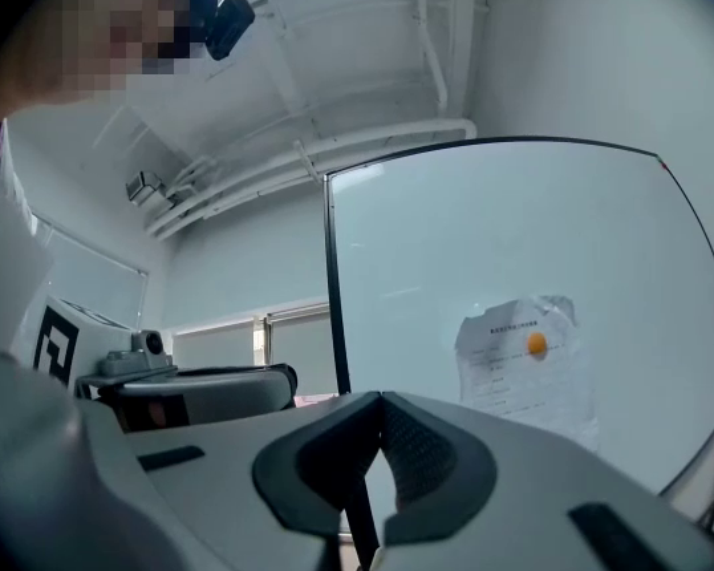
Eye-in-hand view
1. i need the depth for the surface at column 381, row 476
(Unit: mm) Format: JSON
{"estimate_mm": 217}
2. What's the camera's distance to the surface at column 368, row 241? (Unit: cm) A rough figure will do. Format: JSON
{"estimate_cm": 34}
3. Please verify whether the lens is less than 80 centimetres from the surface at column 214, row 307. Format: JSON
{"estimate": false}
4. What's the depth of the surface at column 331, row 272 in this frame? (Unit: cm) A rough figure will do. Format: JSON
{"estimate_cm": 35}
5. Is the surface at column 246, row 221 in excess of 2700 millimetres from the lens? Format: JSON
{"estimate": false}
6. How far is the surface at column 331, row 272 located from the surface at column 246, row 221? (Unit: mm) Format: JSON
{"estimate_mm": 1977}
